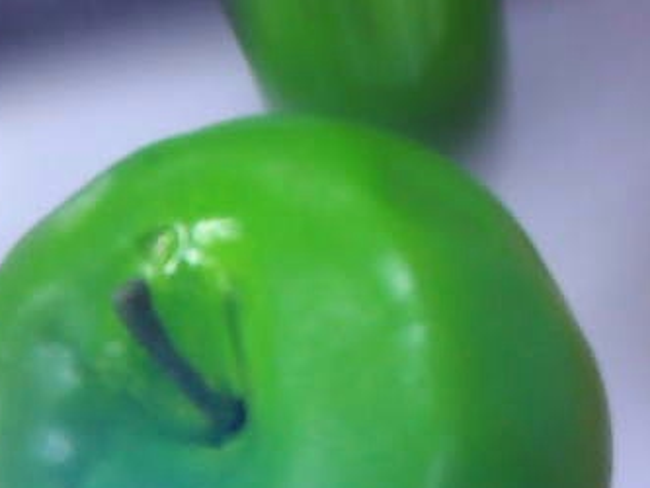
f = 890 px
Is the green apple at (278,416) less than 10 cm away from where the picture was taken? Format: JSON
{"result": true}
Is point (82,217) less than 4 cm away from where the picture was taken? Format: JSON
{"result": false}
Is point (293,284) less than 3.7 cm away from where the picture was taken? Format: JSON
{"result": false}
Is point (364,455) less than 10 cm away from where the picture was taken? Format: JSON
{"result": true}
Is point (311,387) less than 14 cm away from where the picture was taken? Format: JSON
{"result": true}
